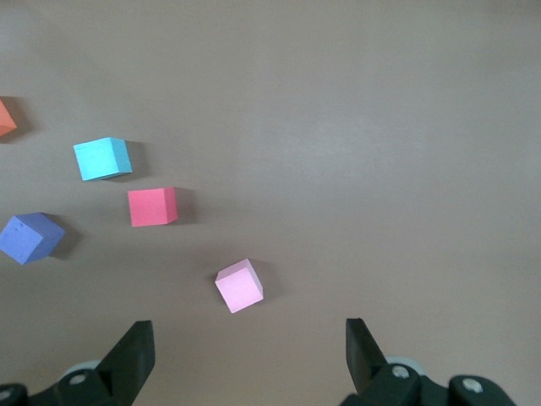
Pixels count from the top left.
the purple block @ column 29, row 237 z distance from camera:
20.9 inches
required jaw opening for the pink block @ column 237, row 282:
2.6 inches
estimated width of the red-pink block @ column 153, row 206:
3.0 inches
